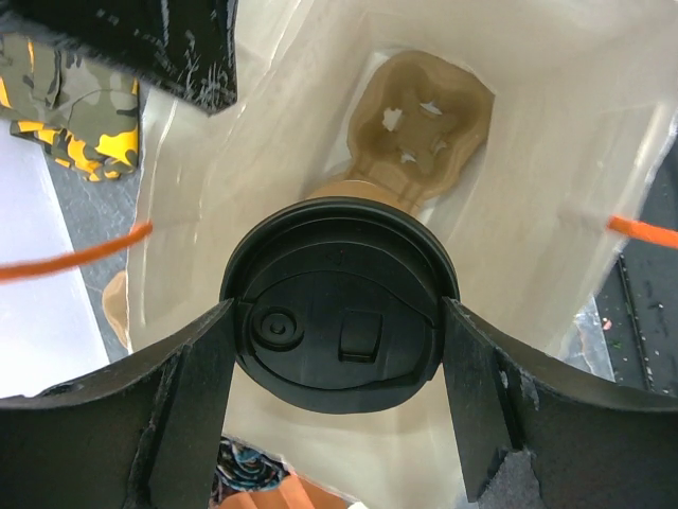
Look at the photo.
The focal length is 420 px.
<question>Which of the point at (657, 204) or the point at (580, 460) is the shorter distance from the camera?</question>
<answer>The point at (580, 460)</answer>
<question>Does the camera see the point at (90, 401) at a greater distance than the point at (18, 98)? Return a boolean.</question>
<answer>False</answer>
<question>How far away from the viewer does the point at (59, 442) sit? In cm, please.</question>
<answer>5.4 cm</answer>
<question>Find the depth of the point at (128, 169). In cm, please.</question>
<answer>56.8 cm</answer>
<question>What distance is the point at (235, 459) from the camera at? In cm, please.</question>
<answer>47.1 cm</answer>
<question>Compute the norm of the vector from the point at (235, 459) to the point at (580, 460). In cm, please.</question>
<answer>48.4 cm</answer>
